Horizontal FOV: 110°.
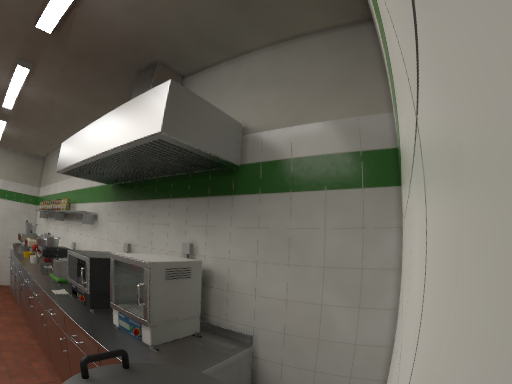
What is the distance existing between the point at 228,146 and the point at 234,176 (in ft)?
0.694

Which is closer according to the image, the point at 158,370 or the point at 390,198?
the point at 158,370

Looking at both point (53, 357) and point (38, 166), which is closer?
point (53, 357)

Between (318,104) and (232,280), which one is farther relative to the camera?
(232,280)

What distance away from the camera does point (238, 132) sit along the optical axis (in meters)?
1.674

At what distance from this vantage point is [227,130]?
157.3 centimetres

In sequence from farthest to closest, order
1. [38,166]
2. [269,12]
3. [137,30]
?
[38,166] > [137,30] > [269,12]

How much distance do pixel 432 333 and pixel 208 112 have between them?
4.864 ft

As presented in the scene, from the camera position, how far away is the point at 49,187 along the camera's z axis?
4.025m

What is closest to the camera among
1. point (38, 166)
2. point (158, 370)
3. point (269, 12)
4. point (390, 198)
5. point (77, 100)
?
point (158, 370)

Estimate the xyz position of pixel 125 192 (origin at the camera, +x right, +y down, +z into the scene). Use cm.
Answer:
(-126.1, 0.5, 235.6)

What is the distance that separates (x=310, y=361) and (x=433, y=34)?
1537 millimetres

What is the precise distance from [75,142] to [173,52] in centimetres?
107.5

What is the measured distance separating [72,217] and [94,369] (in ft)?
11.433

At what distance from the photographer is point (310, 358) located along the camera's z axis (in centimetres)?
122.2

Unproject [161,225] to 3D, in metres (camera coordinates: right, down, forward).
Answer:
(-0.743, 0.263, 1.987)

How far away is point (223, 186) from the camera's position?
1.724 m

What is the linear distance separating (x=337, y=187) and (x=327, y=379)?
1.050 metres

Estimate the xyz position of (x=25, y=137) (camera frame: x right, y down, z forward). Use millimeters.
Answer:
(-4109, -972, 3406)

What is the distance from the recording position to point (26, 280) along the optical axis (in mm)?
2258

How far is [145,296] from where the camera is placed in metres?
1.220

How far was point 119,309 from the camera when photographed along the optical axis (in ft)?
4.383

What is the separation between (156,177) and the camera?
2078 mm
